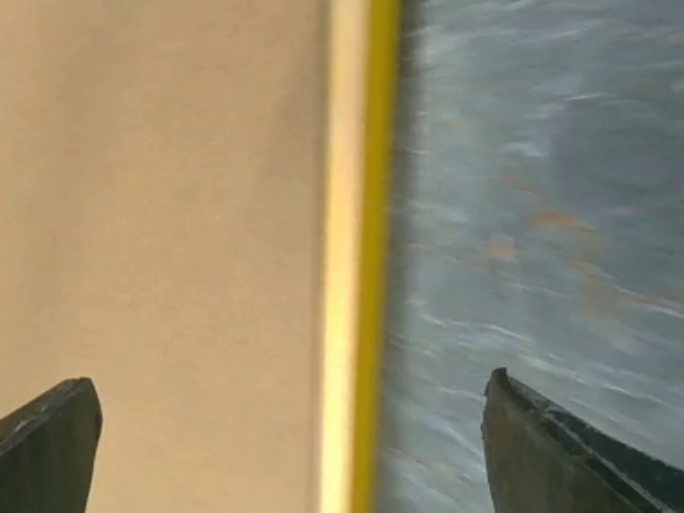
**Question:** What's the camera depth reading for point 450,312?
**Answer:** ~22.2 centimeters.

**Question:** what depth is point 20,80 at
**Answer:** ~25.9 centimeters.

**Question:** Estimate how far from the lens point 422,195 is.
**Answer:** ~21.8 centimeters.

**Question:** Distance from point 182,265 to point 638,168?
**Answer:** ~14.0 centimeters.

